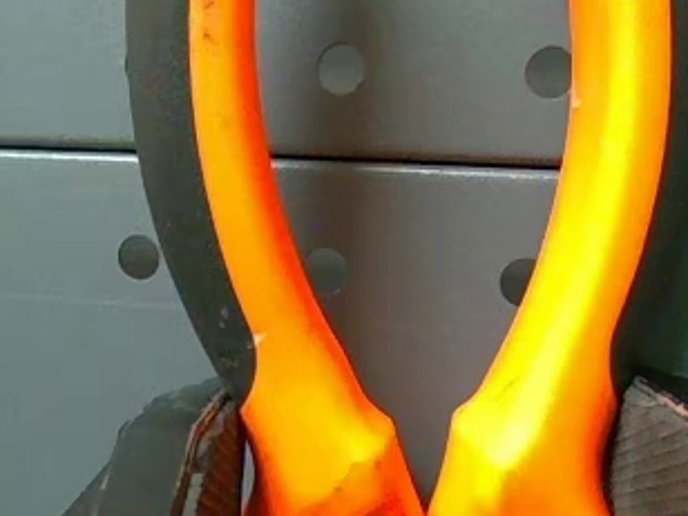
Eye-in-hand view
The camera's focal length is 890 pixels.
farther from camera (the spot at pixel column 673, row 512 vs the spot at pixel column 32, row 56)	The spot at pixel column 32, row 56.
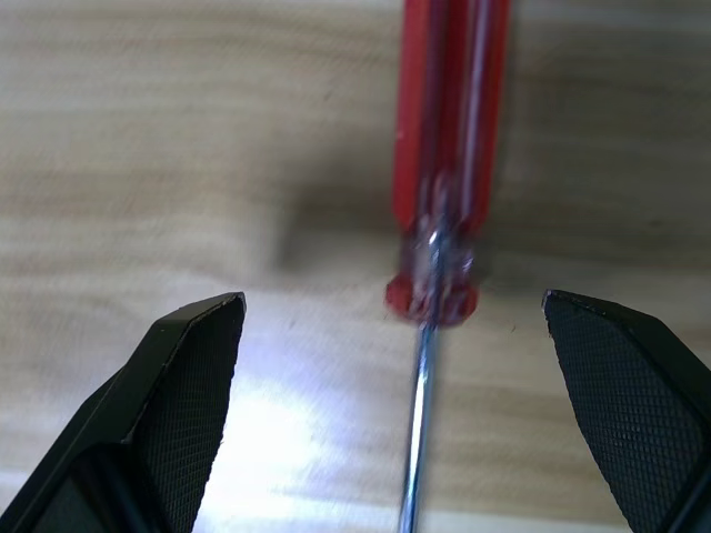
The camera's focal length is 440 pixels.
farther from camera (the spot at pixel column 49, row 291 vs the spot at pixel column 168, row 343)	The spot at pixel column 49, row 291.
